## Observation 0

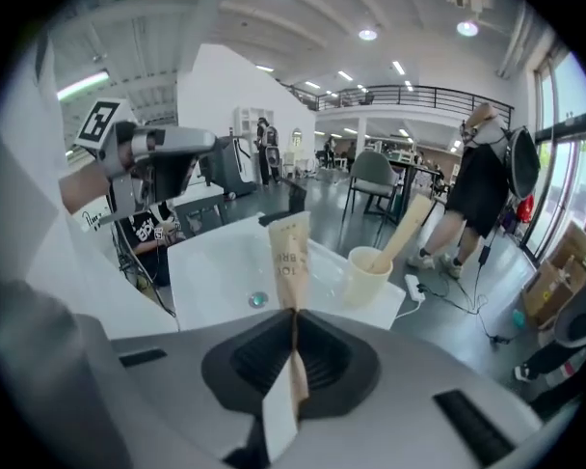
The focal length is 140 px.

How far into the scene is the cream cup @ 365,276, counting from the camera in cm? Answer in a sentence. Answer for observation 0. The camera sees the cream cup @ 365,276 at a depth of 22.1 centimetres.
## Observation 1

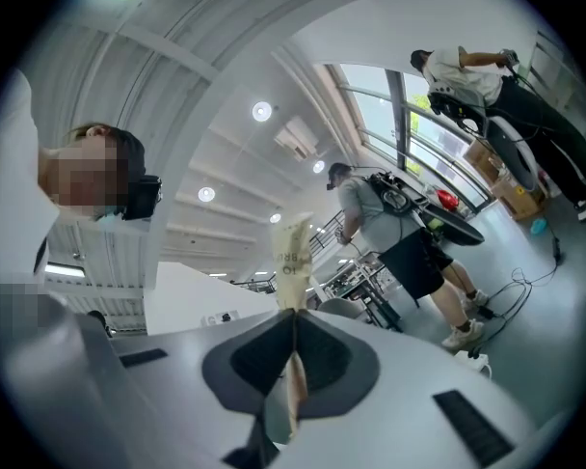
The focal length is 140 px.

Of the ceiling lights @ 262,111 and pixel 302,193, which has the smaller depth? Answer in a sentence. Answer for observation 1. Between the ceiling lights @ 262,111 and pixel 302,193, the one that comes first in depth is the ceiling lights @ 262,111.
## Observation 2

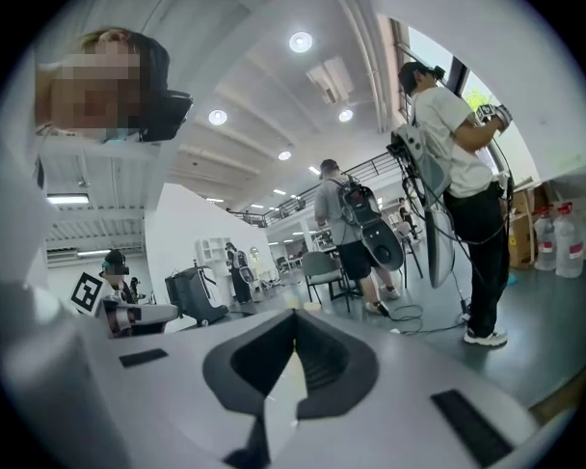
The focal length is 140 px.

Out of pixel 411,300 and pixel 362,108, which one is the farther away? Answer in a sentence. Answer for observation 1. For pixel 411,300 versus pixel 362,108, the deeper object is pixel 362,108.
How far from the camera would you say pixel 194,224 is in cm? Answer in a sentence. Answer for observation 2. Relative to the camera, pixel 194,224 sits at a depth of 357.5 centimetres.
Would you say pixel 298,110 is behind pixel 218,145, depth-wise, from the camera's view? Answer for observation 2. no
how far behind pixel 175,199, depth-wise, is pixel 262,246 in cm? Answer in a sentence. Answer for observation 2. Pixel 262,246 is farther from the camera than pixel 175,199 by 222.5 centimetres.
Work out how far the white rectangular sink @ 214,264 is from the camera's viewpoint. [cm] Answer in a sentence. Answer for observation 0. The depth of the white rectangular sink @ 214,264 is 38.3 centimetres.
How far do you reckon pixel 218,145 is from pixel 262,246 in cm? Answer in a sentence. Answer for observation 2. From pixel 218,145 to pixel 262,246 it is 496.5 centimetres.
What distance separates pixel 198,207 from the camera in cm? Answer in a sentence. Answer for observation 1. Measured from the camera, pixel 198,207 is 560.9 centimetres away.
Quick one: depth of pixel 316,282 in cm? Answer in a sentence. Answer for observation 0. Measured from the camera, pixel 316,282 is 32.7 centimetres away.
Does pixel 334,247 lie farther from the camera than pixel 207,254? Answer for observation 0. yes
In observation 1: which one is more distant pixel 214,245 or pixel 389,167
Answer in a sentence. Out of pixel 214,245 and pixel 389,167, the one further from the camera is pixel 214,245.
